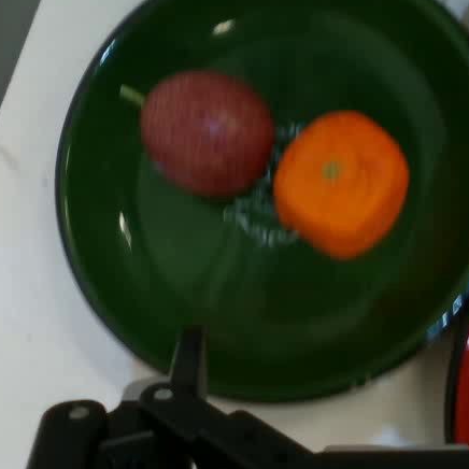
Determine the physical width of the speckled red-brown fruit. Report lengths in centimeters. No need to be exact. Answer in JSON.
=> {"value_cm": 6}
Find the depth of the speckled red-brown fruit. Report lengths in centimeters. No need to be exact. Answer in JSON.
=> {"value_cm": 30}
